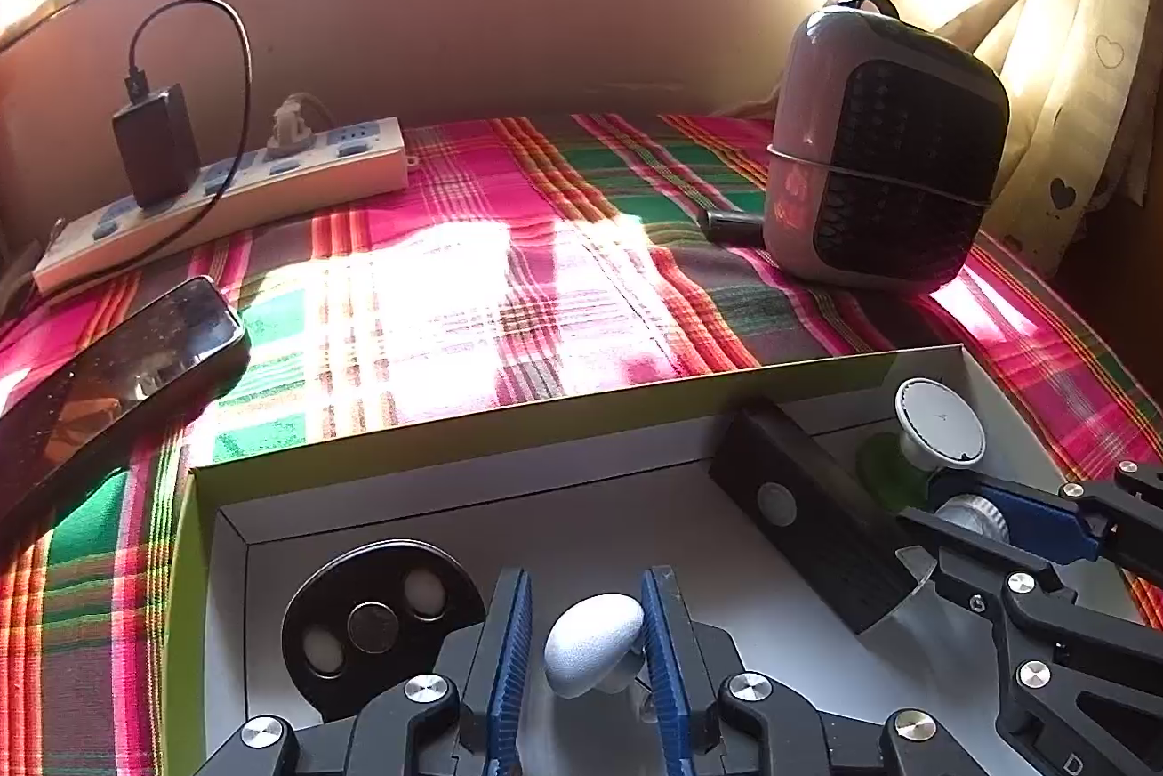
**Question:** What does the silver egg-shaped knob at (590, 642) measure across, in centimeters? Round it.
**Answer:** Looks like 2 centimeters.

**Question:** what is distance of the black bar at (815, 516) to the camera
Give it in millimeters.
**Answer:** Somewhere near 125 millimeters.

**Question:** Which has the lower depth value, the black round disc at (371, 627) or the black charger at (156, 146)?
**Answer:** It's the black round disc.

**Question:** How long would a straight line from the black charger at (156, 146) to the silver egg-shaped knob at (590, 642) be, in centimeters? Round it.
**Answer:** 33 centimeters

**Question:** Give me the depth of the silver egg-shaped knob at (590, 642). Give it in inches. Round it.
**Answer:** Approximately 4 inches.

